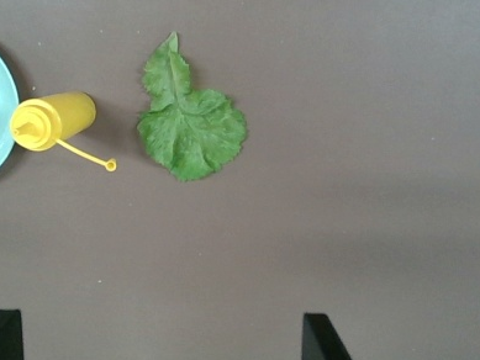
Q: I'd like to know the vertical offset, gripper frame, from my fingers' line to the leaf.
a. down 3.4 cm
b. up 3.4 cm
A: b. up 3.4 cm
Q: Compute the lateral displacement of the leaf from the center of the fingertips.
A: Right 0.9 cm
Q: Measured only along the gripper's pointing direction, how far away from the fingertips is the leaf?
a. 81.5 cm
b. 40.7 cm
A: b. 40.7 cm
